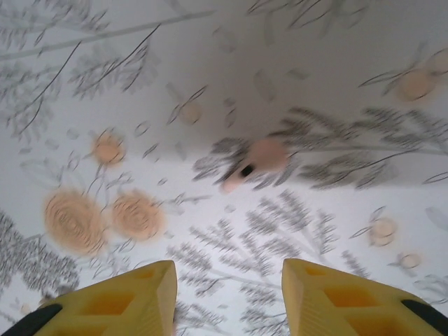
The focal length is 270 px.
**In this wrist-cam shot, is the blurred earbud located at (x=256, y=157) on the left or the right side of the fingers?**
right

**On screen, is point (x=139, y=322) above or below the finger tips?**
below

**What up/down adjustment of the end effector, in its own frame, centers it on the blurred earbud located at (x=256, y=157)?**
up by 2.4 cm

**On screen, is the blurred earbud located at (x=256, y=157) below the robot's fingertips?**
no

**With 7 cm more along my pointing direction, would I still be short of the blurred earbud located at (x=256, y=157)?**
no

